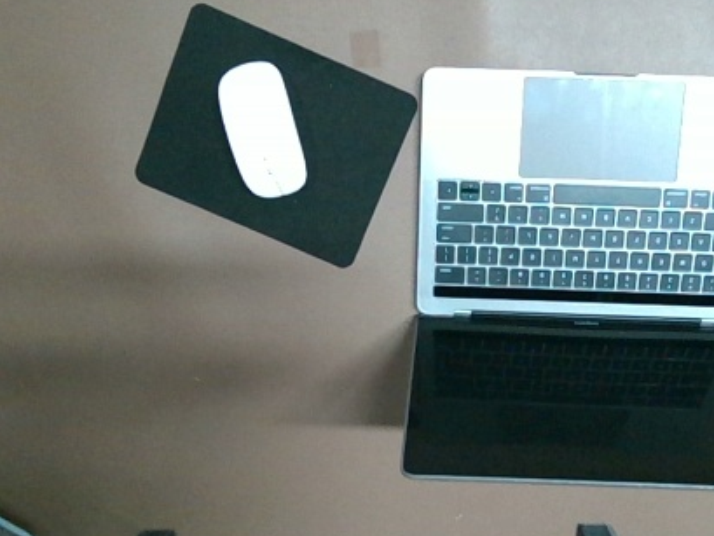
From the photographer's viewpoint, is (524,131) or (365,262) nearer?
(524,131)

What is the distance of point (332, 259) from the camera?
611 millimetres

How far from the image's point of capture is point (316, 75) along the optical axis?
1.915 feet

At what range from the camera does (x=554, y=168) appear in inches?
22.27

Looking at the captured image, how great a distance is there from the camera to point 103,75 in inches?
23.94

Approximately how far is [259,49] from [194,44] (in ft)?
0.18

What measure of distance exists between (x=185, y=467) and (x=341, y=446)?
0.501 feet

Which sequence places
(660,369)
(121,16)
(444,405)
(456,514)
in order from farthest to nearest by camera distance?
(456,514), (121,16), (660,369), (444,405)

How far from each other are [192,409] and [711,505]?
50.1cm

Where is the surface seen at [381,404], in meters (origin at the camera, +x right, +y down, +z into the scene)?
(0.024, 0.127, 0.629)

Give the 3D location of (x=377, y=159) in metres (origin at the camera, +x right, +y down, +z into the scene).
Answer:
(0.019, -0.093, 0.590)

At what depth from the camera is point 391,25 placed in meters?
0.57

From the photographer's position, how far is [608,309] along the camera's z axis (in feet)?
1.91

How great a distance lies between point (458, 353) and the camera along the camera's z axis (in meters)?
0.55

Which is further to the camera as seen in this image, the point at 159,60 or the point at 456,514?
the point at 456,514

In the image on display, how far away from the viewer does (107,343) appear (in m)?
0.65

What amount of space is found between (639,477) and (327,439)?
1.028 ft

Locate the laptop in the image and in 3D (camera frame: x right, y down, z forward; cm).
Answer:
(601, 219), at (21.1, -4.2, 56.8)
